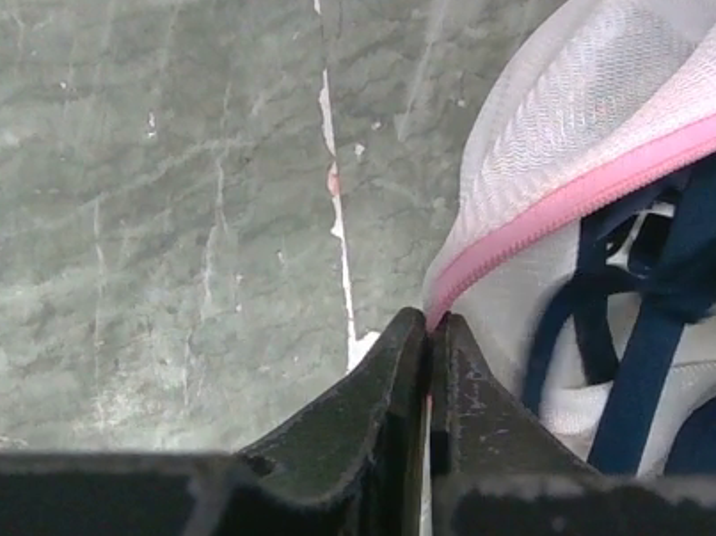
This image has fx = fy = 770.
Is point (588, 519) or point (260, 73) the nearer one? Tell me briefly. Answer: Comparing point (588, 519) and point (260, 73), the smaller distance from the camera belongs to point (588, 519).
Compute the depth of point (429, 87) in camera coordinates. Tell me briefly. Answer: The range from the camera to point (429, 87) is 23.5 centimeters.
How far back from the lens is point (358, 196)? Tell me briefly. Answer: Relative to the camera, point (358, 196) sits at a depth of 23.7 centimeters.
Between point (389, 265) and point (52, 258), how far is it? Tell me briefly. Answer: Going straight from point (52, 258) to point (389, 265) covers 9.5 centimeters.
